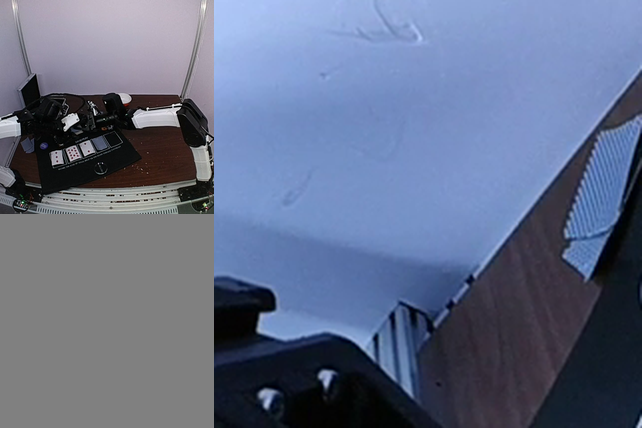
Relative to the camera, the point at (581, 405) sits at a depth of 335 millimeters.
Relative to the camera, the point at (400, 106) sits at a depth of 528 millimeters.
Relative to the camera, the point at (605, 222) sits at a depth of 384 millimeters.
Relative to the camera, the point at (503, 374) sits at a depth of 424 millimeters.
